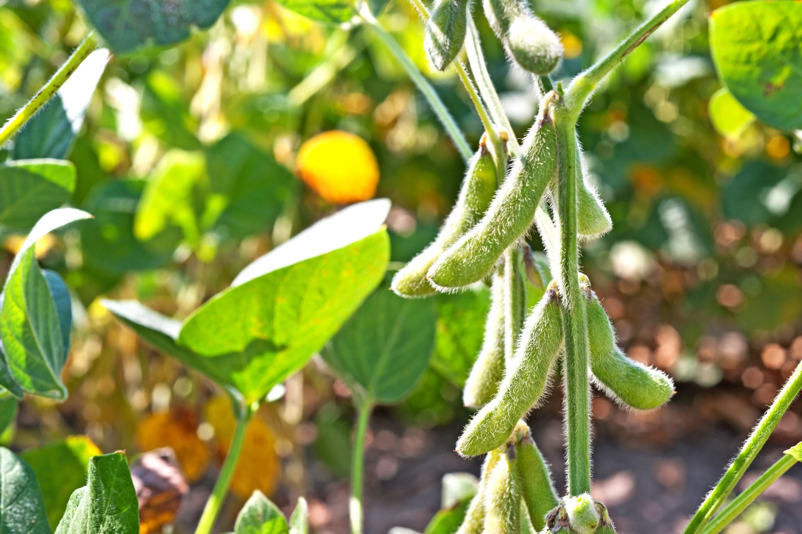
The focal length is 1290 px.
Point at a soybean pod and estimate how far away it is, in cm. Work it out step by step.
Location: (503, 210)
Edge pixels: (451, 289), (554, 93)
Span in pixels = sqrt((554 - 451)^2 + (289 - 93)^2) = 221 px
True span: about 4.8 cm
Distance = focal length * true span / span in pixels = 1290 * 4.8 / 221 = 28.0 cm
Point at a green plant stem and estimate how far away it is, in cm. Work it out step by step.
Location: (573, 316)
Edge pixels: (561, 104), (583, 492)
Span in pixels = sqrt((583 - 561)^2 + (492 - 104)^2) = 389 px
True span: about 8.2 cm
Distance = focal length * true span / span in pixels = 1290 * 8.2 / 389 = 27.2 cm
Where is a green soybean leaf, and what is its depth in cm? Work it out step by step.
Location: (289, 302)
Edge pixels: (206, 373), (389, 205)
Span in pixels = sqrt((389 - 206)^2 + (373 - 205)^2) = 248 px
True span: about 6.9 cm
Distance = focal length * true span / span in pixels = 1290 * 6.9 / 248 = 35.9 cm
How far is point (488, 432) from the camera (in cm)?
27.8
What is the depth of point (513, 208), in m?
0.28
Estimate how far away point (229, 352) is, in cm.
36.4
